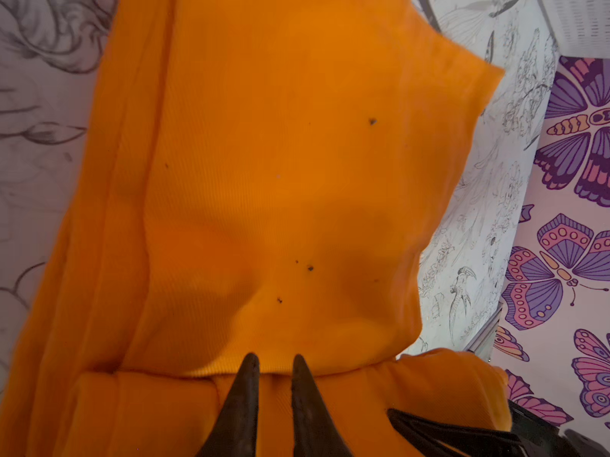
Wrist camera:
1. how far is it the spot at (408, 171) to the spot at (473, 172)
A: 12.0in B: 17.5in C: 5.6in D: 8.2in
D: 8.2in
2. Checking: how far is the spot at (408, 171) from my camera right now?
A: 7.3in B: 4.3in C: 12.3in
A: 7.3in
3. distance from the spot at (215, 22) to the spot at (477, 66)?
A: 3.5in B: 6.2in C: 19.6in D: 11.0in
D: 11.0in
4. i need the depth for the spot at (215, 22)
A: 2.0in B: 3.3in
B: 3.3in
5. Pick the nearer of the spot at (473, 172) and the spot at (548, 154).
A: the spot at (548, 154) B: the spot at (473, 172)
B: the spot at (473, 172)
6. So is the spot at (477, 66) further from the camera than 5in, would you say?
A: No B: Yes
B: Yes
